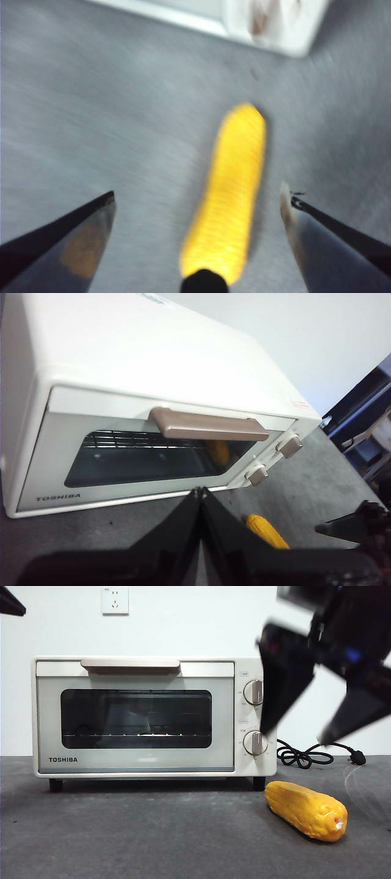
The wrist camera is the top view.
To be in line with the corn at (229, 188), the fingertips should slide two centimetres right.
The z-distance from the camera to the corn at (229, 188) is twenty-one centimetres.
